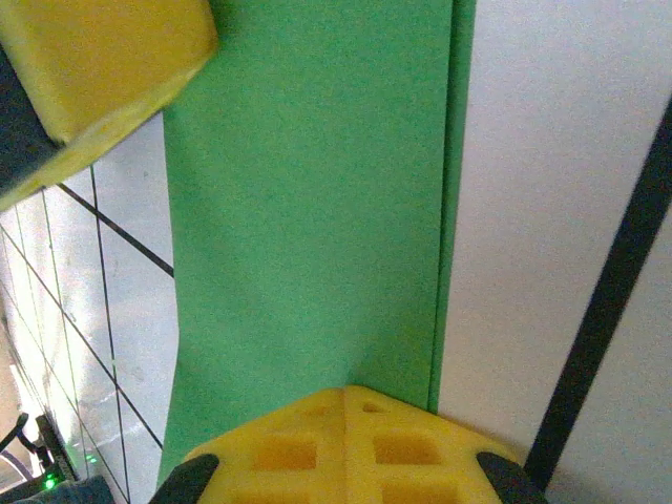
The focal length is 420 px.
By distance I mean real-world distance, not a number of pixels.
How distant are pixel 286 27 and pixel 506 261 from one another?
0.198 feet

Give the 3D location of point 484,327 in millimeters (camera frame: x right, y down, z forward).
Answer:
(23, 11, 65)

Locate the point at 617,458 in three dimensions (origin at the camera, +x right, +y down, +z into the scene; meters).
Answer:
(0.038, 0.027, 0.056)

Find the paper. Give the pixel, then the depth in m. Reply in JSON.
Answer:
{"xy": [315, 210], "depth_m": 0.086}

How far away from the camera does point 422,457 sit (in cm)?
7.1

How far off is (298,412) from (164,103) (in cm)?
8.7

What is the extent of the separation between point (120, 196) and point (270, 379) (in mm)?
101

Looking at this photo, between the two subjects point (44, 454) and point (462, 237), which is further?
point (44, 454)

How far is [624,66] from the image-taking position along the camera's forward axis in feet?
0.151

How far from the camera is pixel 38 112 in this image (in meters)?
0.069

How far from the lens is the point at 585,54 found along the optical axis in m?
0.048

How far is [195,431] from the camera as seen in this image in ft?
0.483

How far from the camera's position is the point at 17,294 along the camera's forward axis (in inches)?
16.99

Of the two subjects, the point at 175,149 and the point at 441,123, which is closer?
the point at 441,123

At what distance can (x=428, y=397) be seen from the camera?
0.250ft

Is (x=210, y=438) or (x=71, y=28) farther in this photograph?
(x=210, y=438)

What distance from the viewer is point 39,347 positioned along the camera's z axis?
1.333 feet

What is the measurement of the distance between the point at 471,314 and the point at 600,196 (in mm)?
25
